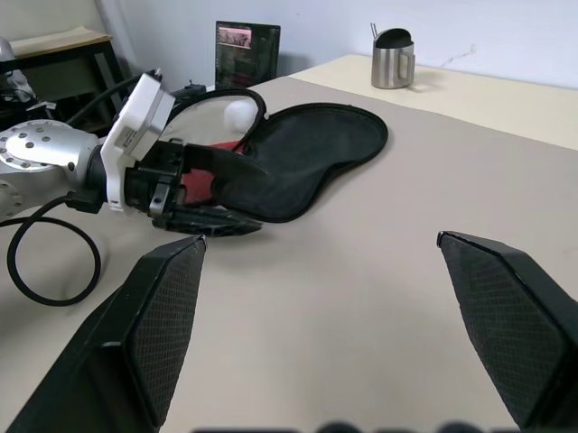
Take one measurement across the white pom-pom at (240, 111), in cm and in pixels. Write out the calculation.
Actual span ≈ 4.9 cm
Endpoints: (240, 100), (240, 132)
Apparent span = 132 − 100 = 32 px
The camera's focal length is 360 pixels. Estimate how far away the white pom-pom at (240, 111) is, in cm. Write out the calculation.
Depth = focal length × actual span / apparent span = 360 × 4.9 / 32 = 55.1 cm
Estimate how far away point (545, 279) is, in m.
0.07
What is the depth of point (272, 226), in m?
0.36
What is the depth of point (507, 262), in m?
0.07
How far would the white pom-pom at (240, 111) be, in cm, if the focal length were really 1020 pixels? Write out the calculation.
Depth = focal length × actual span / apparent span = 1020 × 4.9 / 32 = 156.2 cm
